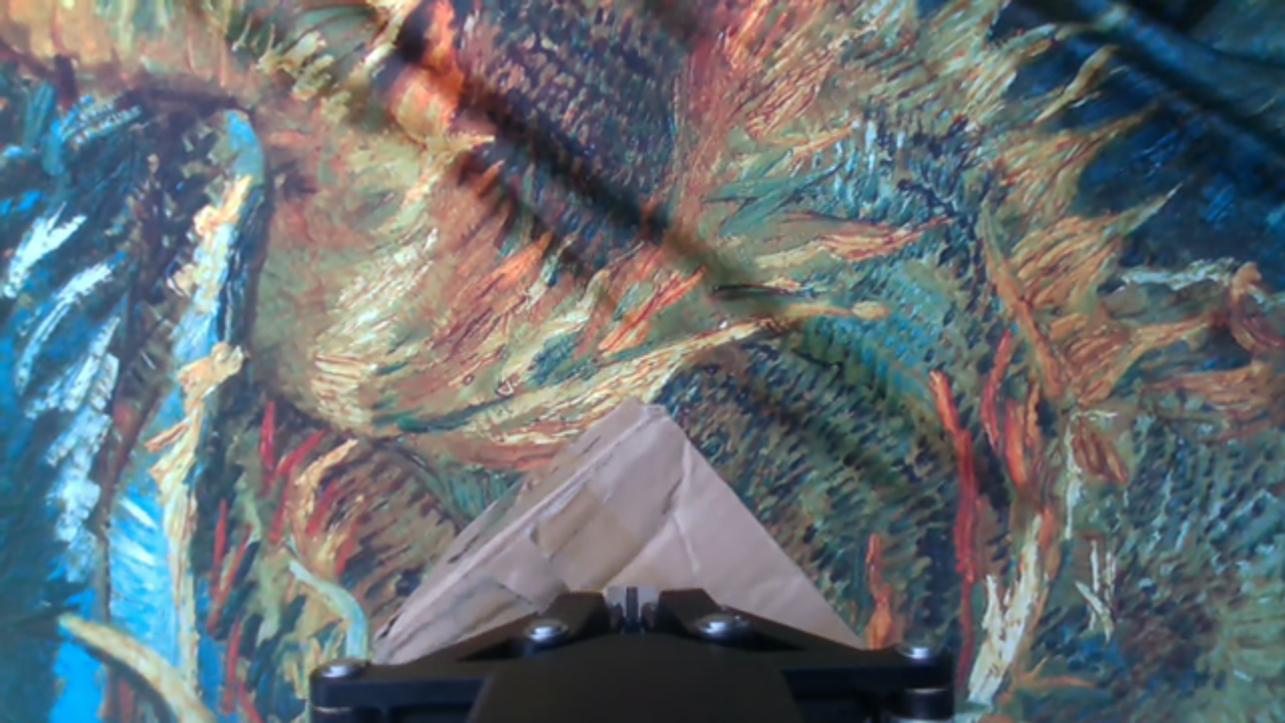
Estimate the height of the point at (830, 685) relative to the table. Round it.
about 29 centimetres
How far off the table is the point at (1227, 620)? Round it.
about 0 centimetres
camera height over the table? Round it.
about 41 centimetres
